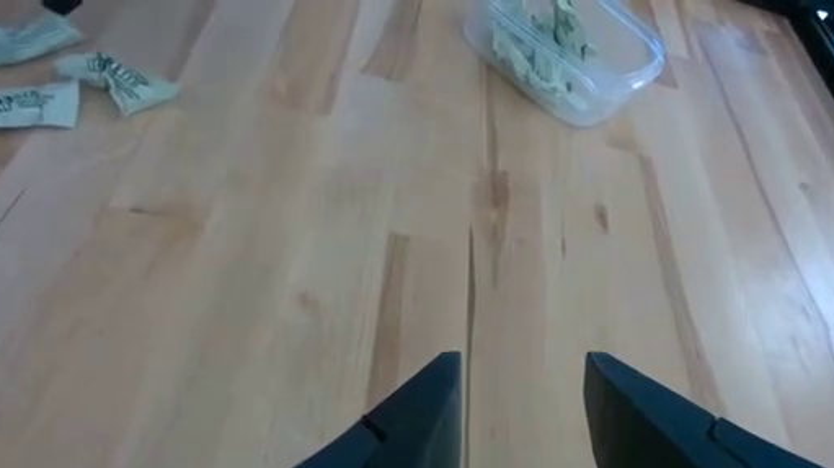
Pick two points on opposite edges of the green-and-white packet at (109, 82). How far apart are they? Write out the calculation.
True size ≈ 5.9 cm
Edges: (58, 60), (159, 103)
Size in the image = √((159 - 58)² + (103 - 60)²) = 110 px
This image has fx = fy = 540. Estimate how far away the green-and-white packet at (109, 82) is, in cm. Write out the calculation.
Depth = focal length · true size / size in the image = 540 · 5.9 / 110 = 29.0 cm
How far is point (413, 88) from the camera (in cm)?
35.0
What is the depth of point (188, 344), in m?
0.220
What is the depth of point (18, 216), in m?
0.231
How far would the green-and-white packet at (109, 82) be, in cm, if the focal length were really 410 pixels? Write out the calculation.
Depth = focal length · true size / size in the image = 410 · 5.9 / 110 = 22.0 cm
